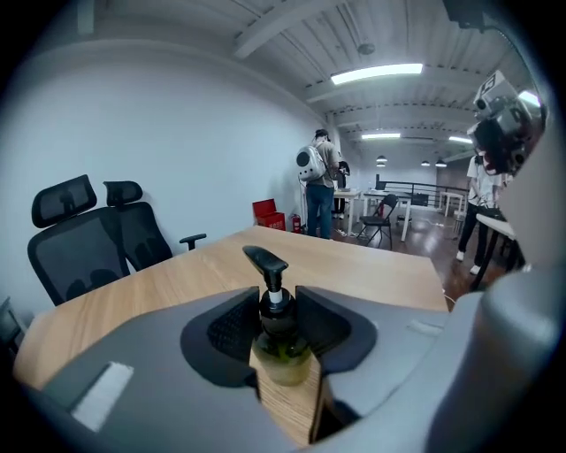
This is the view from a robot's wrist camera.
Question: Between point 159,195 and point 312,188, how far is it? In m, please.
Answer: I'd say 1.44m.

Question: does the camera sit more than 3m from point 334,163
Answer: Nope

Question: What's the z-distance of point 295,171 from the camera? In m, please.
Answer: Approximately 1.87m.

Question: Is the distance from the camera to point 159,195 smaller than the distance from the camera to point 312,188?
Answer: Yep

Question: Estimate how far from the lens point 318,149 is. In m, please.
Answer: Roughly 1.37m.

